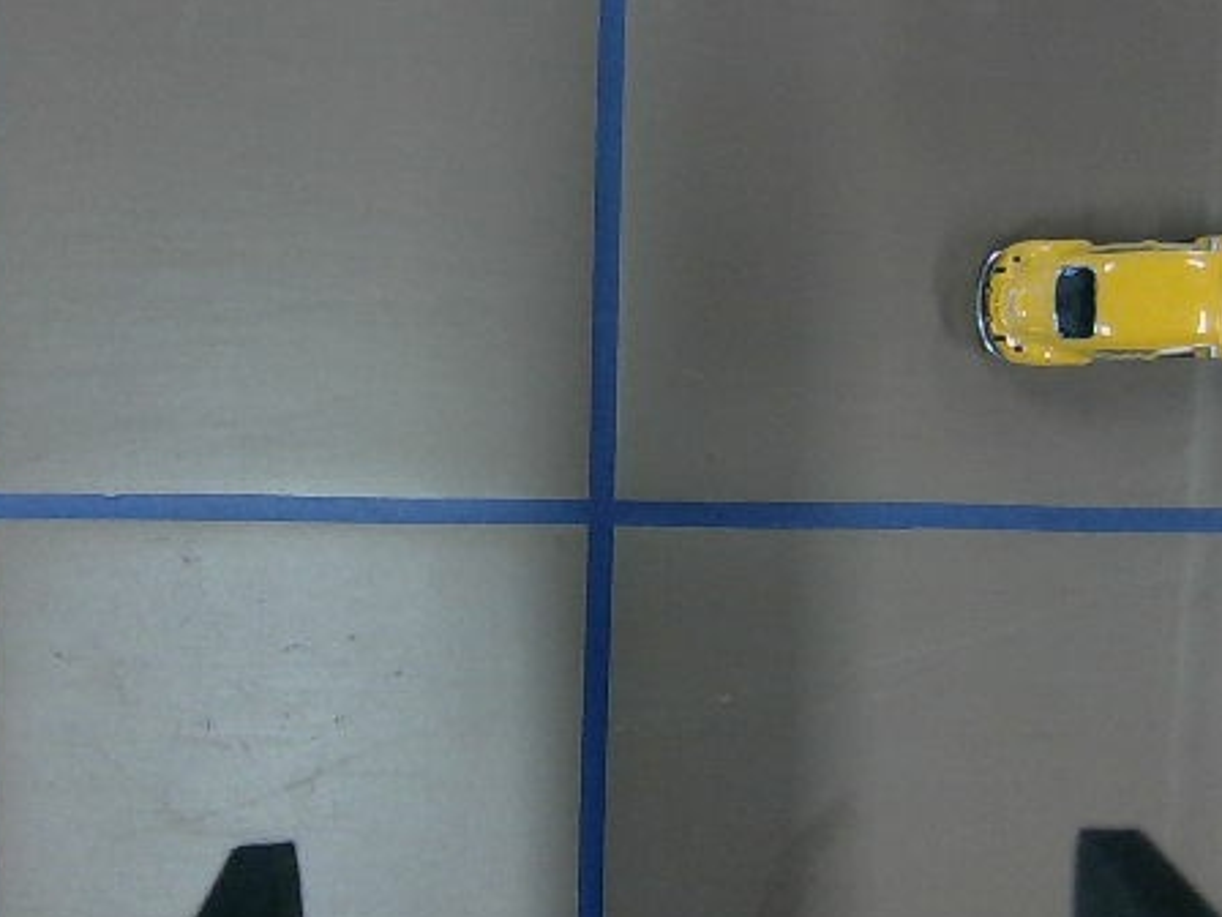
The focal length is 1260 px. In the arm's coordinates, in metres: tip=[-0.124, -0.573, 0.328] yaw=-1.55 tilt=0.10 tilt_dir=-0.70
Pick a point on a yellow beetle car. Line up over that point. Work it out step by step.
Yellow beetle car: at (1144, 301)
Spot straight below the gripper: (564, 527)
Offset right in the image ≈ 0.211 m
Offset up in the image ≈ 0.083 m
Image right, in the arm's axes = (cos(yaw), sin(yaw)) = (cos(-1.55), sin(-1.55)) = (0.021, -1.000)
Image up, in the arm's axes = (-sin(yaw), cos(yaw)) = (1.000, 0.021)
Move = offset right · image right + offset up · image up = 0.211 · (0.021, -1.000) + 0.083 · (1.000, 0.021) = (0.087, -0.209) m
New position = tip + move = (-0.124, -0.573) + (0.087, -0.209) = (-0.037, -0.782) m
Length of the move = √(0.087² + (-0.209)²) = 0.226 m
Lined up already (within 0.02 m)? 0.226 ≥ 0.02, so no
